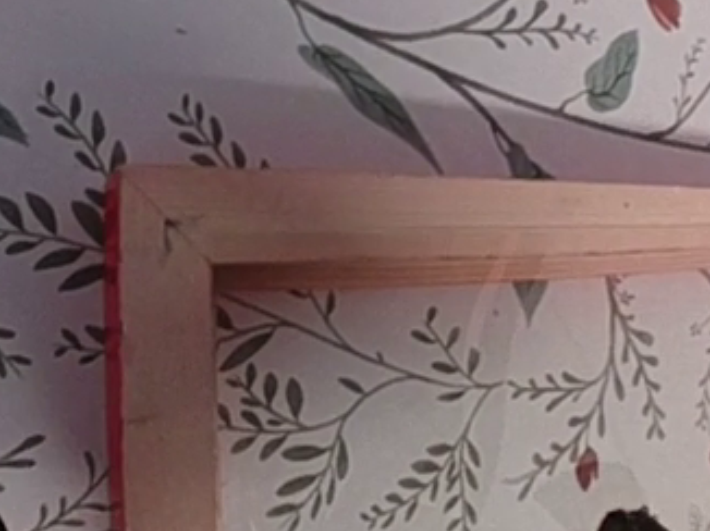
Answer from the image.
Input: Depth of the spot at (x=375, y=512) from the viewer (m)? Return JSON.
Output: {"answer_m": 0.151}
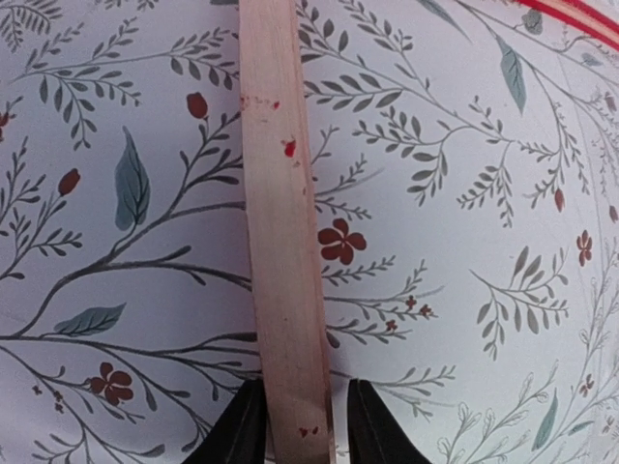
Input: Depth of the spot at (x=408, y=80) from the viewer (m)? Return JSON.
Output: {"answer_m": 0.110}
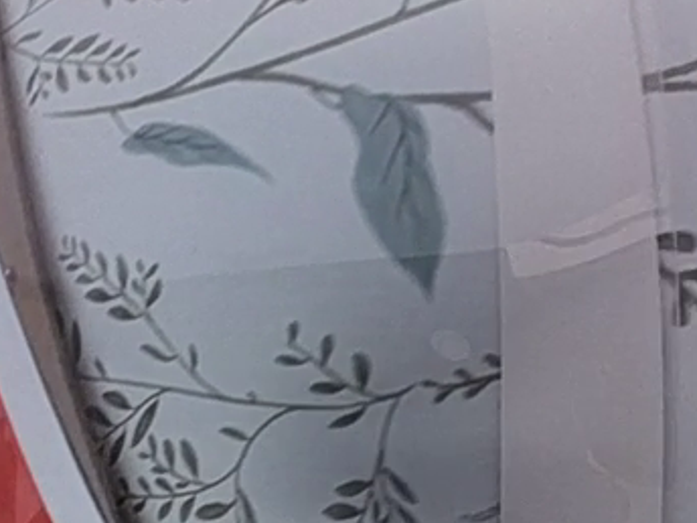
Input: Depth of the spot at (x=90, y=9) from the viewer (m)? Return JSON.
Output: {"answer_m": 0.162}
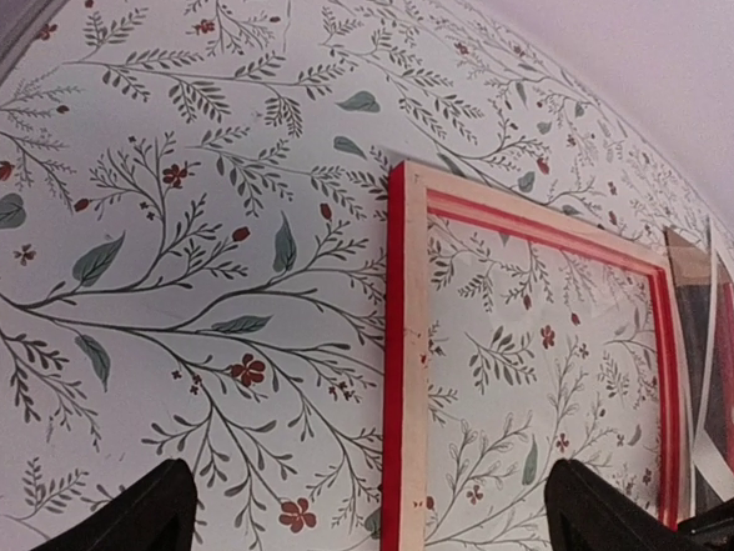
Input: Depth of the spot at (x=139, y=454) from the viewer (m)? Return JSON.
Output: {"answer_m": 0.161}
